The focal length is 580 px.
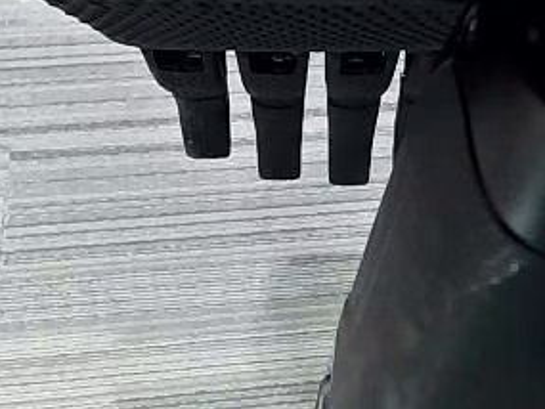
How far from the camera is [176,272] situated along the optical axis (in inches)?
23.71

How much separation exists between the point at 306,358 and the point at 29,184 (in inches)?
13.26

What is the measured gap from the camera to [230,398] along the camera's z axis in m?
0.57

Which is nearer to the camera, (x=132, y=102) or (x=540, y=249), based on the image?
(x=540, y=249)

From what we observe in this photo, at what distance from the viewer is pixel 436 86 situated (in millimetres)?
65

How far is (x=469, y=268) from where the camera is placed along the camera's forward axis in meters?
0.06

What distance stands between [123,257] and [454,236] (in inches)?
22.56

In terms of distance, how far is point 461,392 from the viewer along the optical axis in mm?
71

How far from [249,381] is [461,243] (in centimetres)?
54.0

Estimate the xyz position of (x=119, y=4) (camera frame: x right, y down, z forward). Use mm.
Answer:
(-20, -26, 76)

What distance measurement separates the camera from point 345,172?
7.26 inches

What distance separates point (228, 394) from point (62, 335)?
0.17 metres

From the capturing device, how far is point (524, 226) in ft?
0.18

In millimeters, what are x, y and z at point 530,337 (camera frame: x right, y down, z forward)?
(28, 14, 62)

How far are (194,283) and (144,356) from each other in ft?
0.27

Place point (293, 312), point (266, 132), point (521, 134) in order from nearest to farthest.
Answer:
point (521, 134)
point (266, 132)
point (293, 312)

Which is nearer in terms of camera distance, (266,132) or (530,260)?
(530,260)

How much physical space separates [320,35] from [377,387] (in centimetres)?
5.0

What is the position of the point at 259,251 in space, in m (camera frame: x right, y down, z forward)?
(-0.012, 0.047, 0.602)

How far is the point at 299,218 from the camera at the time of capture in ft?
1.99

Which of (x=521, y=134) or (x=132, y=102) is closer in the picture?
(x=521, y=134)

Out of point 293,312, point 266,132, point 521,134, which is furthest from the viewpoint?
point 293,312

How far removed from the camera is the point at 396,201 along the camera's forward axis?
0.241 ft
